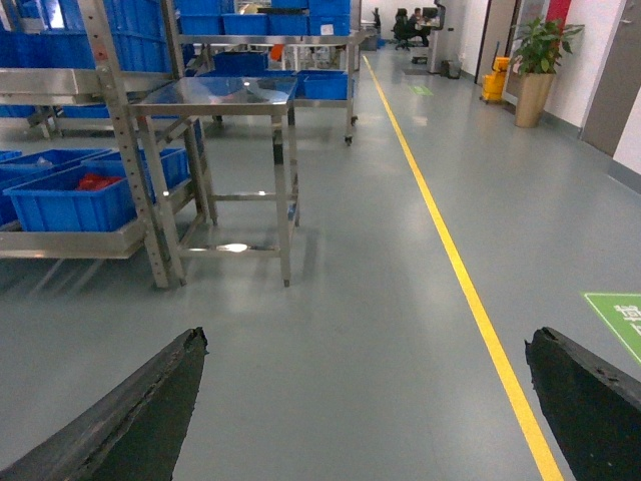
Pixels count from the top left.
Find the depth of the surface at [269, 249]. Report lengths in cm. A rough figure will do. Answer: It's about 169 cm away.
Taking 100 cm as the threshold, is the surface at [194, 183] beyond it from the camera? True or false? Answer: true
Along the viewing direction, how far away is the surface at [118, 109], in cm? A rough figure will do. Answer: It's roughly 133 cm from the lens.
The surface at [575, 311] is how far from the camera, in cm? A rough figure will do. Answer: That's 165 cm.
